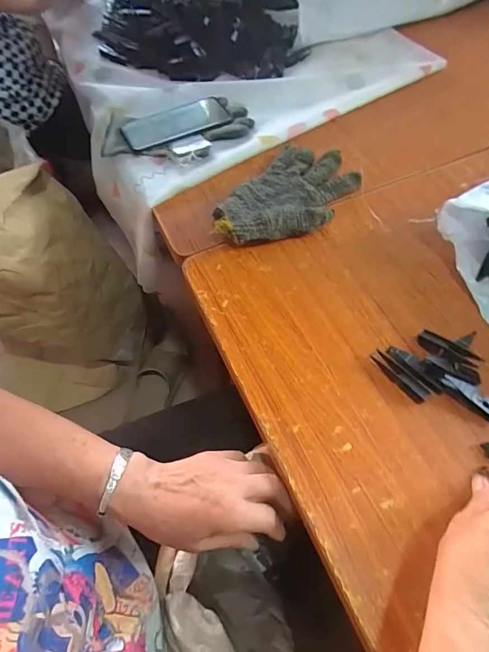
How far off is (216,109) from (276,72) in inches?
6.22

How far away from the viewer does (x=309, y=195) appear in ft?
1.722

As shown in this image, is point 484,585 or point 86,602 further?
point 86,602

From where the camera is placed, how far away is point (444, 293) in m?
0.457

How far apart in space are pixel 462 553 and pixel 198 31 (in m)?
0.858

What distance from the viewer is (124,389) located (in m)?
1.025

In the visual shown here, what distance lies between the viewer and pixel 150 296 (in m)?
1.028

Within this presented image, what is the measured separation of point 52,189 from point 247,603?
75.7cm

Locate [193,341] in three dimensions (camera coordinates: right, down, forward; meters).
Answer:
(-0.136, 0.043, 1.075)

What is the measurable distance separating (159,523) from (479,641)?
0.237 metres

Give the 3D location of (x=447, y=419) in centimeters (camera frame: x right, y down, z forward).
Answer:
(19.9, 9.1, 39.0)

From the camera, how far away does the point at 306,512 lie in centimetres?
34.9

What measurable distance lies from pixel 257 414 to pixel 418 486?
15.9 cm

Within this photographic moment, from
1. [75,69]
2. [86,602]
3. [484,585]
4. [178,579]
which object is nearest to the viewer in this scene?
[484,585]

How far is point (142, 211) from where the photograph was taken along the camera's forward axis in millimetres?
564

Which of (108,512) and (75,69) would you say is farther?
(75,69)

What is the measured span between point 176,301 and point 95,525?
84.2 cm

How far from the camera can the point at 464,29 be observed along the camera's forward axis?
769mm

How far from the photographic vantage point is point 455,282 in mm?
465

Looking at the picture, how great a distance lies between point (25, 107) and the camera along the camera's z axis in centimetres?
80.2

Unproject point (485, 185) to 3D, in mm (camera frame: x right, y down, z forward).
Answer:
(267, -155, 442)

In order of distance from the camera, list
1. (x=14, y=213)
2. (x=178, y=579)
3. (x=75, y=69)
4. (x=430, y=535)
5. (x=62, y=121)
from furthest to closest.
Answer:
(x=62, y=121), (x=75, y=69), (x=14, y=213), (x=178, y=579), (x=430, y=535)

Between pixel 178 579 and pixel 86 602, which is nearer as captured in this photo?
pixel 86 602
